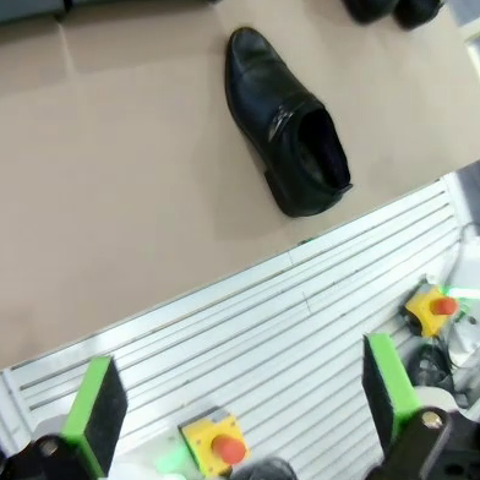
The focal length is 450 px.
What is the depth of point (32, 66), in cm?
45.8
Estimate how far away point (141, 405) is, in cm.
59.3
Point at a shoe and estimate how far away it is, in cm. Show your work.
Pixel: (287, 124)
Edge pixels: (247, 137), (318, 101)
Size in pixels = sqrt((318 - 247)**2 + (137 - 101)**2) = 80 px
Actual size ~ 9.9 cm
Depth = focal length * actual size / size in pixels = 450 * 9.9 / 80 = 55.7 cm
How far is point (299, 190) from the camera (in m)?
0.53
